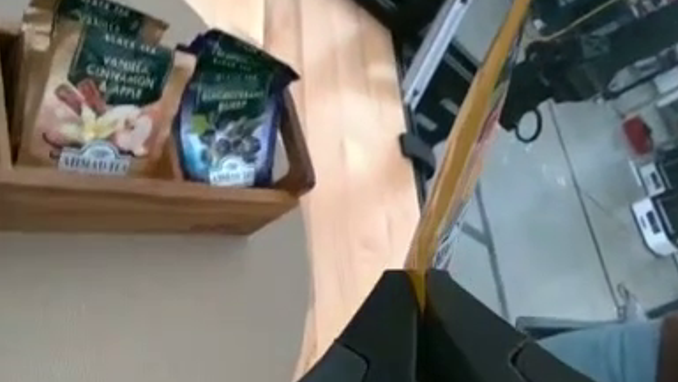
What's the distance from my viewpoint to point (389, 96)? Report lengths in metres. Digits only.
0.61
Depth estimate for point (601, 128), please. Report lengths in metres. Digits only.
4.94
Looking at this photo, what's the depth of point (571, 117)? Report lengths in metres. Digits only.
4.45
